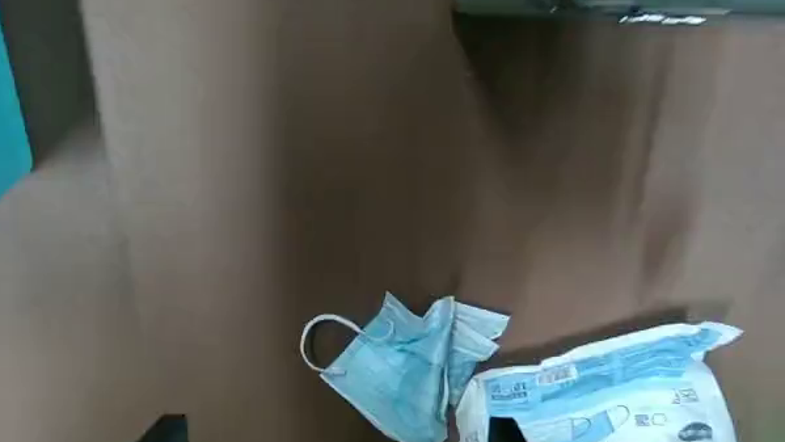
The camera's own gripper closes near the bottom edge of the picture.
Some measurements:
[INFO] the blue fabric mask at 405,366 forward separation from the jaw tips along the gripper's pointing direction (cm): 20.1
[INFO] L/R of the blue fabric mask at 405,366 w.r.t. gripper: right
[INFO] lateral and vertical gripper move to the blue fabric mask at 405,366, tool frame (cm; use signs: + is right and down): 3.2, 5.1
